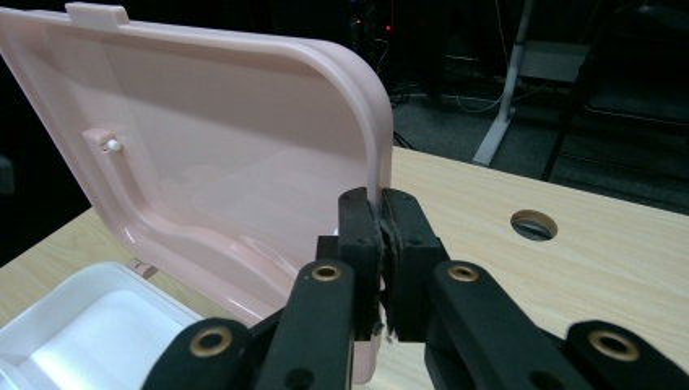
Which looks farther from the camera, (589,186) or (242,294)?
(589,186)

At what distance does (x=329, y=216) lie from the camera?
173 millimetres

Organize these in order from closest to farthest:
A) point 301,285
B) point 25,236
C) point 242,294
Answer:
point 301,285
point 242,294
point 25,236

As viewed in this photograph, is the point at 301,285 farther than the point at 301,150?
No

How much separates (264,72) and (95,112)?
0.157 meters

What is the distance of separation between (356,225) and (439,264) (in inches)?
0.90

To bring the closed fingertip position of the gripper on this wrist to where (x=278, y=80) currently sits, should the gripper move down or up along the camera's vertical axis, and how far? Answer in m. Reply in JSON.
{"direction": "up", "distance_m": 0.054}

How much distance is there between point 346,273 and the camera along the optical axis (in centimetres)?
7.0

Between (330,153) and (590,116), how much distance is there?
1147 mm

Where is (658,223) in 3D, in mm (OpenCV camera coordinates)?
(353, 31, 390)

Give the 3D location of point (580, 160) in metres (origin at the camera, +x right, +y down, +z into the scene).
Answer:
(0.994, -0.149, 1.462)

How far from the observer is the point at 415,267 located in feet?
0.253

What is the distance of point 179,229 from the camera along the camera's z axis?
25.3 cm

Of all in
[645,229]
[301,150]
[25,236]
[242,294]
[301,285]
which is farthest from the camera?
[25,236]

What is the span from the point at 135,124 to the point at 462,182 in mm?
383

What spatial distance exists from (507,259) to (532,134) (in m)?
1.475

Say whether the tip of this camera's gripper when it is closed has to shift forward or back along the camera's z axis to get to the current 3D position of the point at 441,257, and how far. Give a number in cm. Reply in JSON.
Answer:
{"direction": "back", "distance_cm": 3.5}

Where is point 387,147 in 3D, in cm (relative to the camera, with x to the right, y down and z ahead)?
(1.3, -1.4, 10.1)

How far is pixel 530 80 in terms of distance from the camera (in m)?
1.759

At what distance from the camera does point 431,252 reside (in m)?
0.076

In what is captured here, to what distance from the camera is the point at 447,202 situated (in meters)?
0.444

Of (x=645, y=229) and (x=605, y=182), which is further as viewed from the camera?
(x=605, y=182)

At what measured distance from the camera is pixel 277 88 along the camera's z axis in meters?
0.146

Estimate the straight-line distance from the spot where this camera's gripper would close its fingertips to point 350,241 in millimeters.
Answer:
33

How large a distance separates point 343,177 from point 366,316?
80 millimetres

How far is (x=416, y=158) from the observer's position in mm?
517

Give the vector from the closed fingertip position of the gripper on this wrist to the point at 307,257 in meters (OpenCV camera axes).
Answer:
(-0.029, 0.026, 0.084)
